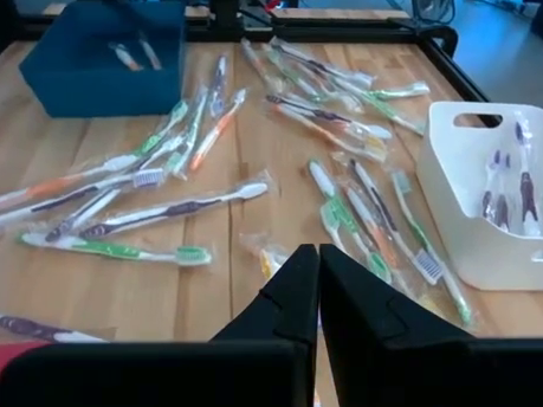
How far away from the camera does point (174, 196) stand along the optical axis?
0.40m

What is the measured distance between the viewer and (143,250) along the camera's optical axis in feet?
1.15

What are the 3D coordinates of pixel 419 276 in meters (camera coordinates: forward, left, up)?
(0.331, -0.130, -0.064)

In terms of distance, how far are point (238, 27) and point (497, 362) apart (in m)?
0.73

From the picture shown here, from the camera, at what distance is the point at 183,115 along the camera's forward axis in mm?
504

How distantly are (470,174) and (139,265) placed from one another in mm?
366

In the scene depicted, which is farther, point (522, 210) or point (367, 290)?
point (522, 210)

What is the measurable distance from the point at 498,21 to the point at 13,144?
3818mm

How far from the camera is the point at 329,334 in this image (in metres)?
0.09

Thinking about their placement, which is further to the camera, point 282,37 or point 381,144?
point 282,37

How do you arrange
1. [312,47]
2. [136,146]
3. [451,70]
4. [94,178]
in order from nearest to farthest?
[94,178] < [136,146] < [451,70] < [312,47]

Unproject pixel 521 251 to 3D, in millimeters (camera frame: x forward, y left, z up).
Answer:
(288, -194, -37)

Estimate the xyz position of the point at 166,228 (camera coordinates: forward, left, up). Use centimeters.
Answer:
(37.3, 10.0, -2.4)

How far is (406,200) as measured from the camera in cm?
40.4

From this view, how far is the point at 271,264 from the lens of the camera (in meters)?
0.34

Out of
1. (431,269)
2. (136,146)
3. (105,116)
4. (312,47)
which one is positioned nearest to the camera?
(431,269)

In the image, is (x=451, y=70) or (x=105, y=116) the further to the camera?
(x=451, y=70)

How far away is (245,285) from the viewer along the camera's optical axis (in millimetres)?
330

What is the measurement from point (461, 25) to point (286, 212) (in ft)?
11.24

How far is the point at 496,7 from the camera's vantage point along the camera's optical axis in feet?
11.26

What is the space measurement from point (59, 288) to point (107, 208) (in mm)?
90

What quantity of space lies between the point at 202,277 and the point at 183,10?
50.2 centimetres

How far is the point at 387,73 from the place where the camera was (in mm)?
620
